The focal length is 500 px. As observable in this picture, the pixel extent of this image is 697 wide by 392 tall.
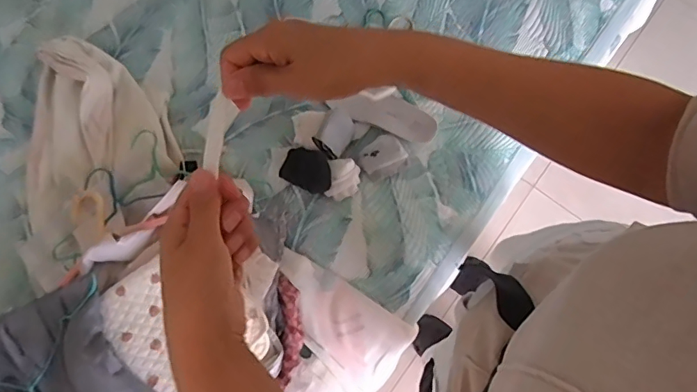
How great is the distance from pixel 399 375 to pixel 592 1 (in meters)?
1.017

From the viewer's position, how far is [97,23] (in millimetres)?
1130

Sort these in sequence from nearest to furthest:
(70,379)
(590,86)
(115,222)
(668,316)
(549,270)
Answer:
(668,316)
(590,86)
(549,270)
(70,379)
(115,222)

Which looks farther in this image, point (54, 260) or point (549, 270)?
point (54, 260)

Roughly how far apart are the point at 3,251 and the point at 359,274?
2.286 ft

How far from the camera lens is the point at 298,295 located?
0.920 metres

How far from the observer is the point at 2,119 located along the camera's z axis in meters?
1.113

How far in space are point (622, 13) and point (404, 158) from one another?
601 mm

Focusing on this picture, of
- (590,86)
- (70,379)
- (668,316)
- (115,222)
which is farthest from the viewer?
(115,222)

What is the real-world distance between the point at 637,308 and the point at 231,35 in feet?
3.366

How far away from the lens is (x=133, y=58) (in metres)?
1.098

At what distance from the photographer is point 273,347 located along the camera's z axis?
2.957 ft

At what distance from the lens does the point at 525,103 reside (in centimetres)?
34.3

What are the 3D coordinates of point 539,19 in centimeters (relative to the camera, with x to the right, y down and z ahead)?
(42.2, -38.8, 103.9)

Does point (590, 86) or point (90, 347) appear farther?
point (90, 347)

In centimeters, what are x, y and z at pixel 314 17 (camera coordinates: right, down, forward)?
(-7.3, -39.7, 108.1)

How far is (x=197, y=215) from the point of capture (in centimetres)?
34.0

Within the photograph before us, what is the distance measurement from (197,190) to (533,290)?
0.984 feet

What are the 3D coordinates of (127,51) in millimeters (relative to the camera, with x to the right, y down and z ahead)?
(-481, -320, 1102)

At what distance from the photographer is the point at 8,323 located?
2.958 feet

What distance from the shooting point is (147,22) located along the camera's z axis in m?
1.109

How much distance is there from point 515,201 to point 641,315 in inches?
41.83
